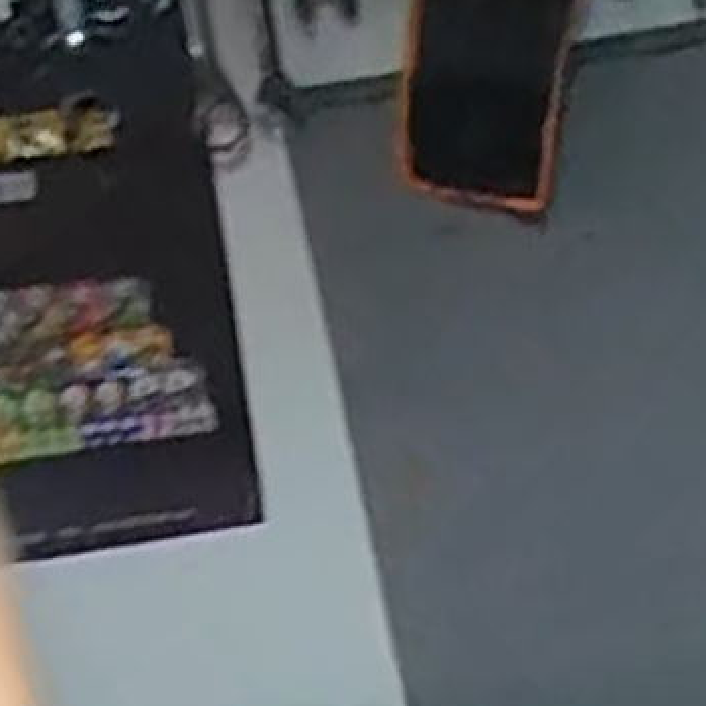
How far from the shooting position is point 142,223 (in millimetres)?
1228

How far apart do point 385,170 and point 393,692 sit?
1.670ft

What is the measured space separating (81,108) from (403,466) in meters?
0.427

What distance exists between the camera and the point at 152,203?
4.007 feet

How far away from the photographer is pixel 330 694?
1352mm

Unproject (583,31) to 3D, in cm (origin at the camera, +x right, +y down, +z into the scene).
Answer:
(19.9, -27.8, 119.7)

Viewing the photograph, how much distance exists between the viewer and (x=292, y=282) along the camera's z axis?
4.128ft

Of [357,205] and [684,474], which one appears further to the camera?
[684,474]

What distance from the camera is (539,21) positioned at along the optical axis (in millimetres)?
1241

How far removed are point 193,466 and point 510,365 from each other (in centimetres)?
30.9

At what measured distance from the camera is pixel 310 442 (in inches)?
49.83

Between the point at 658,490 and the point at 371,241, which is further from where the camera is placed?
the point at 658,490

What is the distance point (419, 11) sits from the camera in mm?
1247

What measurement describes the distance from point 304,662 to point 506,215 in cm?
47.1

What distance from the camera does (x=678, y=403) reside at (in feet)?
4.523

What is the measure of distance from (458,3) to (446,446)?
1.330 feet

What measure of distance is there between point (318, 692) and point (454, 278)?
0.431 metres

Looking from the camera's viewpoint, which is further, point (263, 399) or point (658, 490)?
point (658, 490)

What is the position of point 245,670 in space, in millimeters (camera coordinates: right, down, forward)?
(-102, 303, 1331)

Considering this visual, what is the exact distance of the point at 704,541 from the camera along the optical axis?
55.46 inches

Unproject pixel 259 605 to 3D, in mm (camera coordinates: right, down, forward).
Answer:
(-87, 237, 1307)
